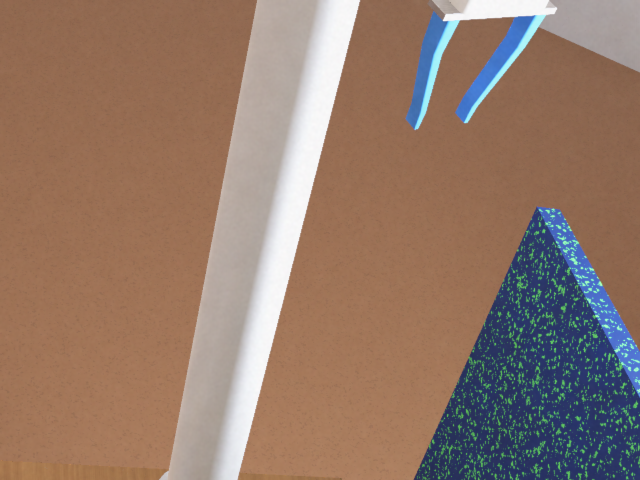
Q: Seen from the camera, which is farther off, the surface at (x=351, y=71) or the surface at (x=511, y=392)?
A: The surface at (x=351, y=71).
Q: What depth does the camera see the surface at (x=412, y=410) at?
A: About 216 centimetres.
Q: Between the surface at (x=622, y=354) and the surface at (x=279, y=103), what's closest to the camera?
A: The surface at (x=279, y=103).
